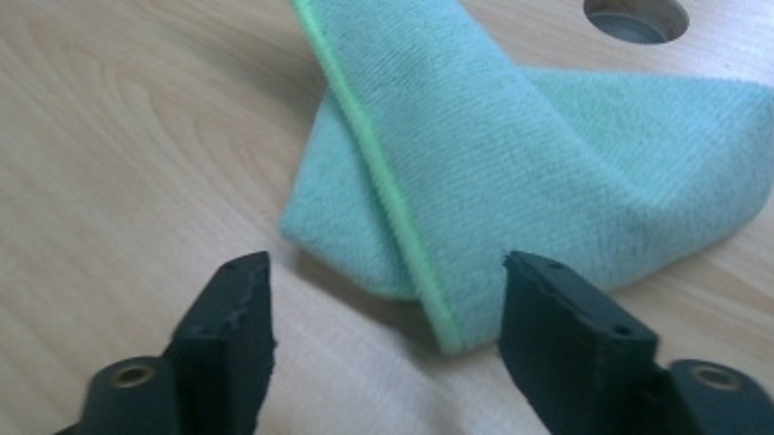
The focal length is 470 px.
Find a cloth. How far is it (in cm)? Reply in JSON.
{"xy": [539, 139], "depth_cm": 14.8}
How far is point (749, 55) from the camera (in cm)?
21.9
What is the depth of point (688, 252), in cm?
15.9
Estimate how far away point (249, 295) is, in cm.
8.2
